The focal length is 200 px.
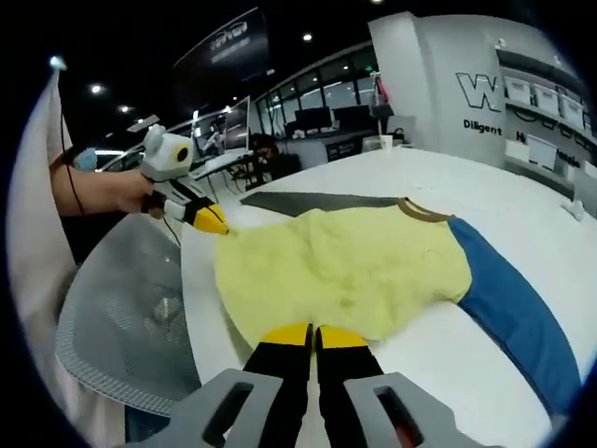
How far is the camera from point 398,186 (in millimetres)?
499

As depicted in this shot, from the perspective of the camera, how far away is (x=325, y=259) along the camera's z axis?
271mm

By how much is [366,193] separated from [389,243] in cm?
22.3

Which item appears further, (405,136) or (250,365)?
(405,136)

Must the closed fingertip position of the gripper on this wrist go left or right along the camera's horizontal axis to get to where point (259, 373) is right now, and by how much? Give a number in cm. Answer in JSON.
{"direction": "left", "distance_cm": 2.9}

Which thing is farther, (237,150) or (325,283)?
(237,150)

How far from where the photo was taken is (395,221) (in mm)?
342

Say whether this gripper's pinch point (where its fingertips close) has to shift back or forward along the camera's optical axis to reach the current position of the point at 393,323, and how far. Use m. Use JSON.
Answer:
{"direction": "forward", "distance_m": 0.054}

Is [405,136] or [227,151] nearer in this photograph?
[227,151]

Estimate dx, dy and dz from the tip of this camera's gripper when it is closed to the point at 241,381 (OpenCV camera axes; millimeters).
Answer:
(-34, -6, -78)

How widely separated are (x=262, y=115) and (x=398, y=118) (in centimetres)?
513.0

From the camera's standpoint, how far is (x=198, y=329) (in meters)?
0.219

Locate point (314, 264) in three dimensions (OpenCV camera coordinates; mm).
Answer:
(7, 41, 264)

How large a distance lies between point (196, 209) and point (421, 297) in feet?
0.977

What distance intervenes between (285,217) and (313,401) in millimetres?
378

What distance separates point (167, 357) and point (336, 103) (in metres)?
4.728

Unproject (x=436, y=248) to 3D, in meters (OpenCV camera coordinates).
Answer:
(0.192, 0.022, 0.255)

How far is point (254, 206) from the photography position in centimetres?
54.8

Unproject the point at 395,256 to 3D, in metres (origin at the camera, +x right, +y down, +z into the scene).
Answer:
(0.124, 0.032, 0.266)

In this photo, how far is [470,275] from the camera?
0.636ft

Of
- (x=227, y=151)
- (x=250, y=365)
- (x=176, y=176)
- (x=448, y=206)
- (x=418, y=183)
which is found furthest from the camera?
(x=227, y=151)

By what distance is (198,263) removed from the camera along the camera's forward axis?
0.354 meters

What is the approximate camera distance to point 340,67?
119.76 inches

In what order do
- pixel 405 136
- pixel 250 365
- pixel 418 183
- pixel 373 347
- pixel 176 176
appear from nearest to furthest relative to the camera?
pixel 250 365
pixel 373 347
pixel 176 176
pixel 418 183
pixel 405 136

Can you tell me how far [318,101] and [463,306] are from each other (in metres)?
5.086

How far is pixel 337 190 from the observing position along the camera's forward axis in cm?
53.3

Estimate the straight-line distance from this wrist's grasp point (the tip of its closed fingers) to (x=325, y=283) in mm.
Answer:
105
